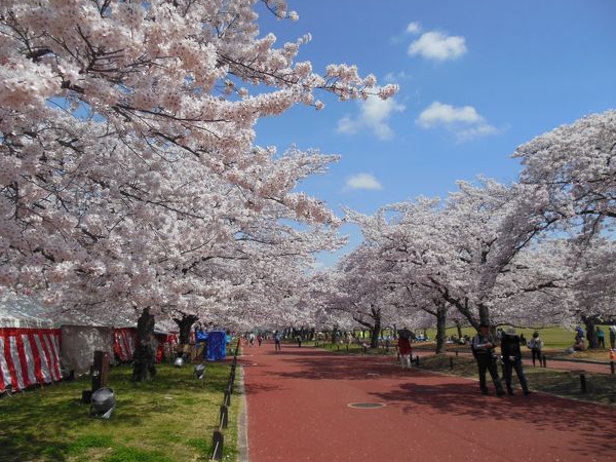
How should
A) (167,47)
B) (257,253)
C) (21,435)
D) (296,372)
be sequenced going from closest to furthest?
(167,47), (21,435), (257,253), (296,372)

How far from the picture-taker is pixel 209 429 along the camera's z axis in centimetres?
900

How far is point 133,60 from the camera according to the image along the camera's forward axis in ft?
15.0

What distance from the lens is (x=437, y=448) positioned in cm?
787

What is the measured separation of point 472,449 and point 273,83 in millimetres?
7141

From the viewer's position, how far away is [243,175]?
21.1 feet

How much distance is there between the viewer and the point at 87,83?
4.37 metres

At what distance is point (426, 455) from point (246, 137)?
5997mm

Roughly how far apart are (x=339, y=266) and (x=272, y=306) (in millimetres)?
35307

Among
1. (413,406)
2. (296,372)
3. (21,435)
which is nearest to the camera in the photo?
(21,435)

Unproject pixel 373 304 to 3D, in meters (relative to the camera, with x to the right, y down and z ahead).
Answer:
(5.76, 6.50, 39.02)

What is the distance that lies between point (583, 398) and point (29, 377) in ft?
54.2

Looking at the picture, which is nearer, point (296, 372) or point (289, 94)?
point (289, 94)

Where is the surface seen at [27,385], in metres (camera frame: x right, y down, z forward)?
(-8.73, 4.81, 13.61)

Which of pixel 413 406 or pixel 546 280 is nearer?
pixel 413 406

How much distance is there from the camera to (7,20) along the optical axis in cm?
465

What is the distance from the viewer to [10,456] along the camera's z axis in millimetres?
6759

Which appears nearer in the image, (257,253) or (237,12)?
(237,12)

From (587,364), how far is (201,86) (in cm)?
2389

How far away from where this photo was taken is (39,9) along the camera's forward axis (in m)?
3.94

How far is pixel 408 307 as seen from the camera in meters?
33.6

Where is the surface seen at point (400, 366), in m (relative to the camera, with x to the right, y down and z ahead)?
(5.00, 7.28, 23.74)

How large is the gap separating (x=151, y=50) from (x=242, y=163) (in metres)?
2.52
